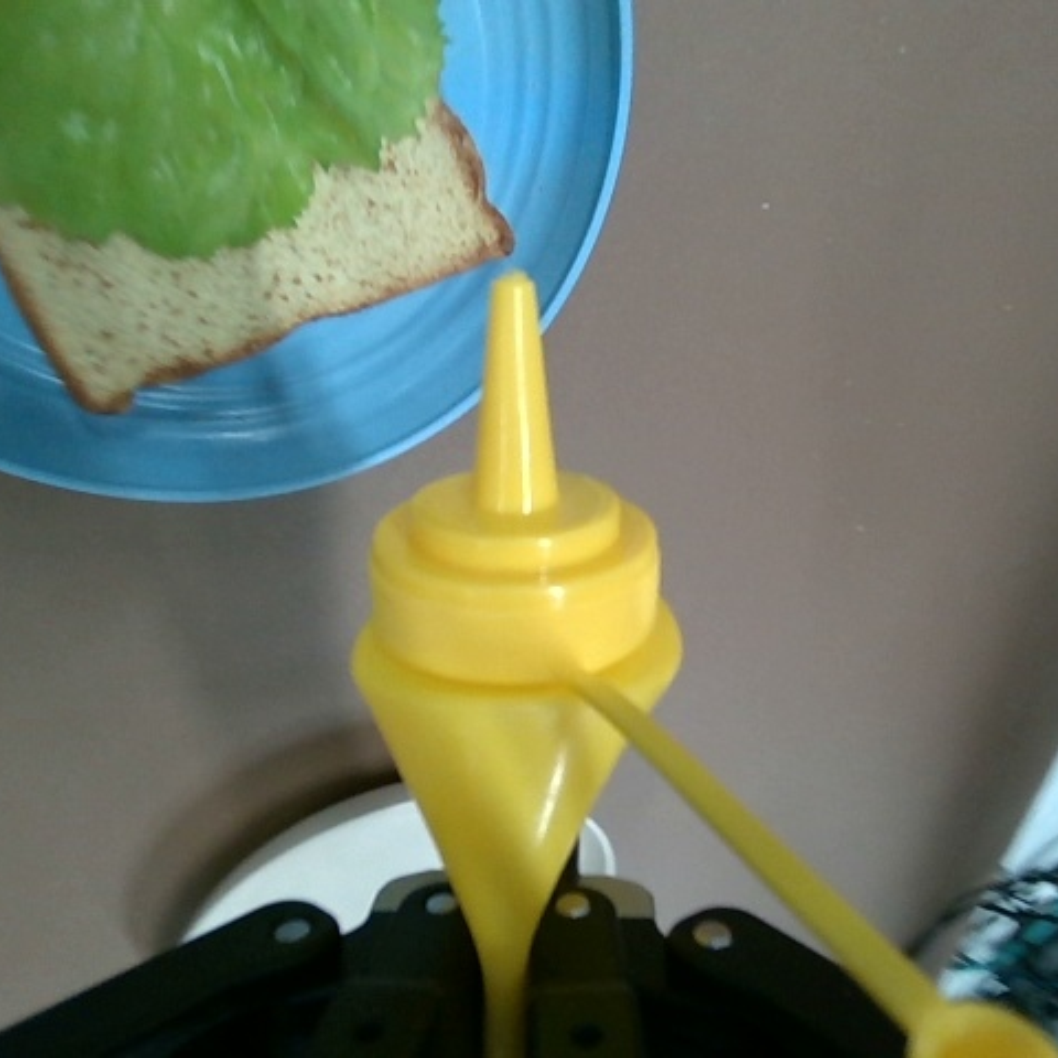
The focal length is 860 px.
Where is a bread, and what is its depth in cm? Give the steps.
Location: (254, 276)
Opposite edges: (2, 272), (513, 242)
Size in pixels = √((513 − 2)² + (272 − 242)²) = 512 px
Physical size ≈ 11.8 cm
Depth = focal length × physical size / size in pixels = 860 × 11.8 / 512 = 19.8 cm
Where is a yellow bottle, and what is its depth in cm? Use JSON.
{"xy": [512, 664], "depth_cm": 9.7}
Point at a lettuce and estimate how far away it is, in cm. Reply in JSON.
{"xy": [164, 102], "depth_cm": 17.1}
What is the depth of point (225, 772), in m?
0.32
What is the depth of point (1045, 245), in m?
0.33
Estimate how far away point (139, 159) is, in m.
0.18
